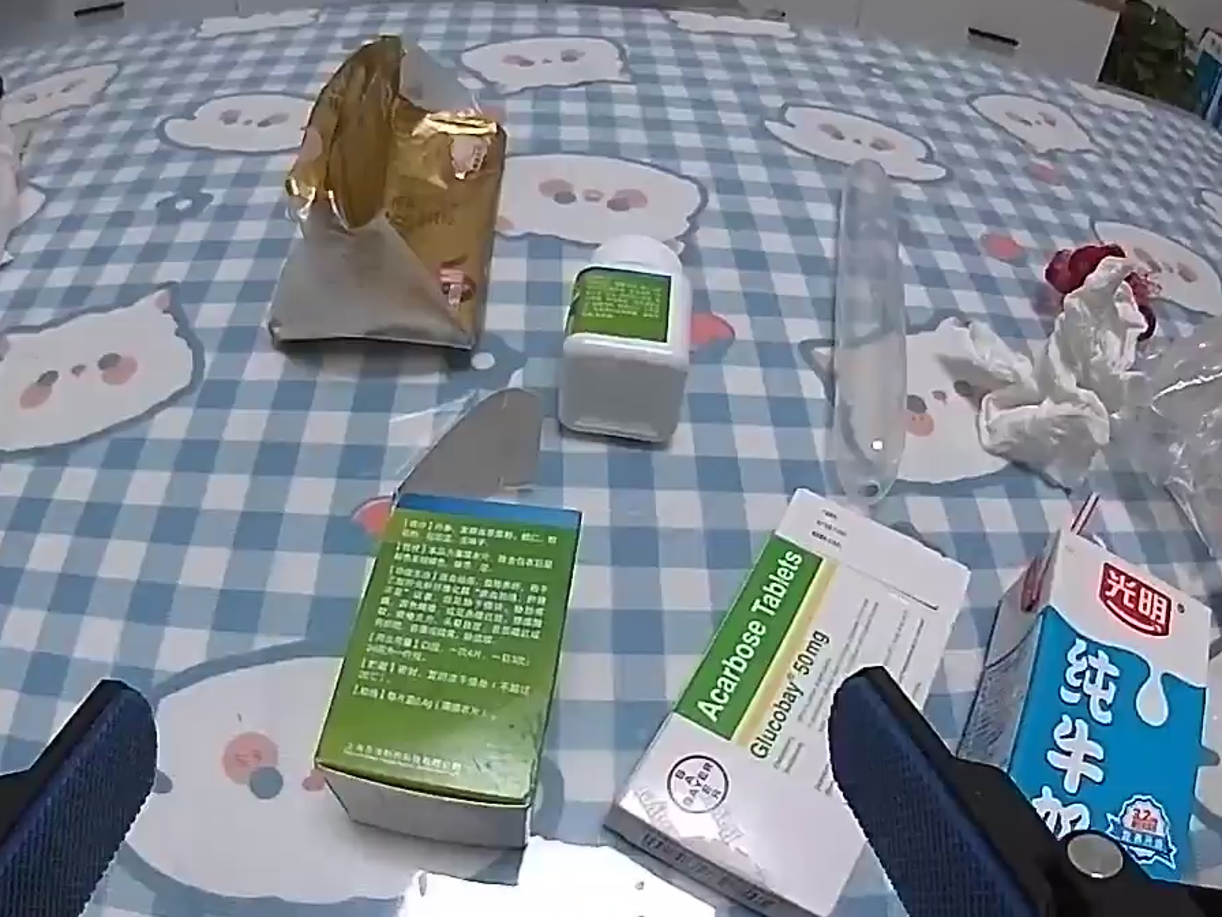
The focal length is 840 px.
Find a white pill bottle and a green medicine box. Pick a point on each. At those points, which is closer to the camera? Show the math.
White pill bottle: pixel (625, 341), depth ≈ 25.3 cm
Green medicine box: pixel (452, 657), depth ≈ 18.1 cm
Depths: 18.1 < 25.3
Closer to the camera: green medicine box
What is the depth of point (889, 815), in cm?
8.7
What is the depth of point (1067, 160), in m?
0.426
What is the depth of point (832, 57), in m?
0.492
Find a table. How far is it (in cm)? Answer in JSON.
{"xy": [172, 437], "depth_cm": 28.8}
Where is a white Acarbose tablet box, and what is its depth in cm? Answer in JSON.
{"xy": [786, 725], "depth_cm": 19.5}
